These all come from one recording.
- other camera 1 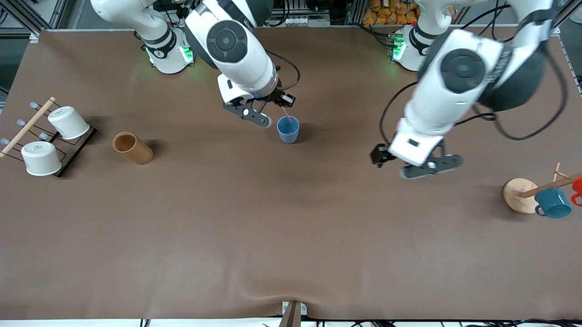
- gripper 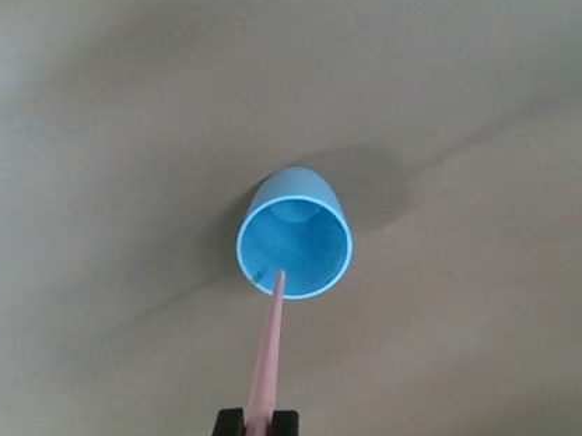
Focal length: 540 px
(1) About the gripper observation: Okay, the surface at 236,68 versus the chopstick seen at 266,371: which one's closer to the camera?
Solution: It looks like the chopstick seen at 266,371 is nearer.
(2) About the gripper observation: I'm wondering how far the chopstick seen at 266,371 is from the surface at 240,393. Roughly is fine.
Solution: It's about 383 mm.
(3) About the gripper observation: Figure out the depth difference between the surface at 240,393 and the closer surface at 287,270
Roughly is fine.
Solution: by 136 mm
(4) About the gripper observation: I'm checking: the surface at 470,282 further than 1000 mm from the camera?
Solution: no
